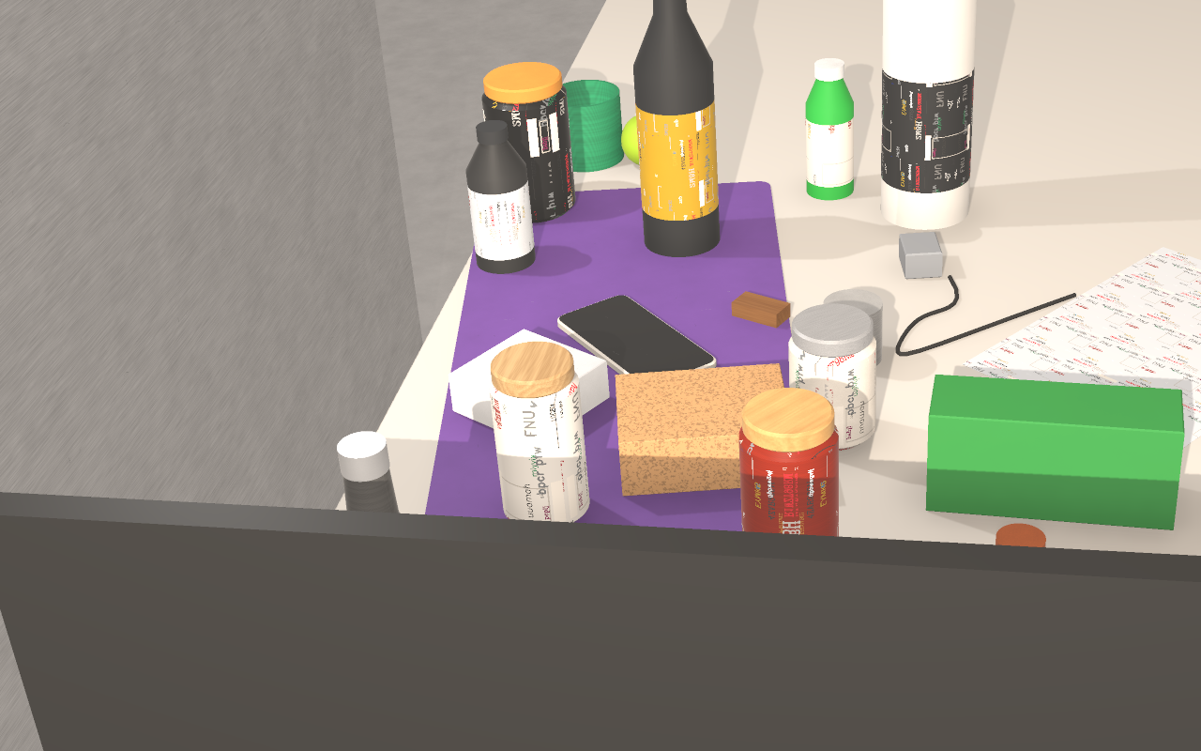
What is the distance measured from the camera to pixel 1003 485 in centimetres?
134.8

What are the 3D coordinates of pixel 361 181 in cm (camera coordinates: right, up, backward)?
(-33.4, 27.1, -250.4)

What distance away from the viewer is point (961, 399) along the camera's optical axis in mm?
1347

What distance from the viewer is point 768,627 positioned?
2.834ft

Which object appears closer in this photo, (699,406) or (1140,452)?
(1140,452)

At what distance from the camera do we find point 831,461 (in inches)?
48.32

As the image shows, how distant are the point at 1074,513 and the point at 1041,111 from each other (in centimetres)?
79.0

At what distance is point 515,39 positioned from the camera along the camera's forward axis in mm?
4094

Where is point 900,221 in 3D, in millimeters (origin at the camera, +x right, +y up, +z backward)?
(299, 154, -1789)

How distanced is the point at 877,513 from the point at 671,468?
163mm

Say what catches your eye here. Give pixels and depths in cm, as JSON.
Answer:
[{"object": "box", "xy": [685, 426], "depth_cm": 140.6}, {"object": "block", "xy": [1055, 451], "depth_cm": 132.1}]

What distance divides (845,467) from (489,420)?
0.30m

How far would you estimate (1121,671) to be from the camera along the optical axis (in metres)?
0.84

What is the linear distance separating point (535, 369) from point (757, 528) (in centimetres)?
20.8

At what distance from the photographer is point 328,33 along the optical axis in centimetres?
235.4

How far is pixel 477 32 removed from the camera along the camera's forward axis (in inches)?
163.55

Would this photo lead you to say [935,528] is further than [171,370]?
No

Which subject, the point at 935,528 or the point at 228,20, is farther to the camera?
the point at 228,20
